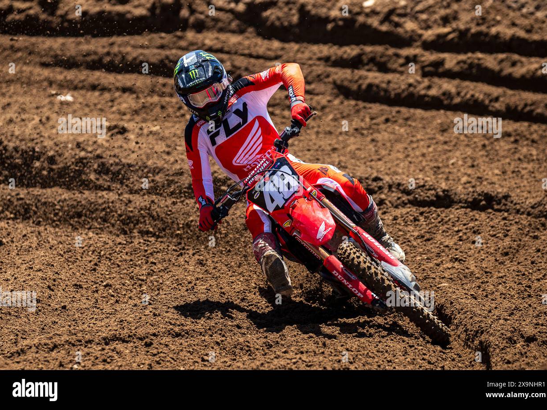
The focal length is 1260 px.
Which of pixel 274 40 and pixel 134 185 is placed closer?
pixel 134 185

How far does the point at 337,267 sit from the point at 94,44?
1355 centimetres

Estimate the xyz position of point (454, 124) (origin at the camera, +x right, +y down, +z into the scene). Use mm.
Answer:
(2986, -1328, 20768)

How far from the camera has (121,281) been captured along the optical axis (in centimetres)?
1554

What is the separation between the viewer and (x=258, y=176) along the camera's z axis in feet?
42.1

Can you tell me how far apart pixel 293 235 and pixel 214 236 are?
4599 mm

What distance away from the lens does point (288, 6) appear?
78.2ft

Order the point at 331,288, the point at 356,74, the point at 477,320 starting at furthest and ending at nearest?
the point at 356,74 > the point at 331,288 > the point at 477,320

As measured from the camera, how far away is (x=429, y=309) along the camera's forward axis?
12.6m

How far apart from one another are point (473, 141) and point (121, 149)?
18.4 feet

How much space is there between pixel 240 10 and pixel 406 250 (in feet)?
31.8

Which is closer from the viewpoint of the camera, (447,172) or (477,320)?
(477,320)

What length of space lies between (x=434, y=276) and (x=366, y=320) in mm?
2091

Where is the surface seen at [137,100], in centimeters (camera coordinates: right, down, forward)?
(-243, -188, 2260)

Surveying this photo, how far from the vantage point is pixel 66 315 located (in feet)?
45.3

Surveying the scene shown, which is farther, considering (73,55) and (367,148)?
(73,55)

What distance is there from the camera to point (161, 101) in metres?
22.5

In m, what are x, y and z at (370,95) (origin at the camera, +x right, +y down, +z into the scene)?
(1.71, -1.93, 22.15)

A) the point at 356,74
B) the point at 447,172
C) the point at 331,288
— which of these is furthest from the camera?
the point at 356,74

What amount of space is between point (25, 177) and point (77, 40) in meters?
5.81

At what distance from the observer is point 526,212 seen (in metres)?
16.4

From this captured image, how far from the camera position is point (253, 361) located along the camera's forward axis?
11.1 metres

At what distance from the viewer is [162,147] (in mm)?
20117
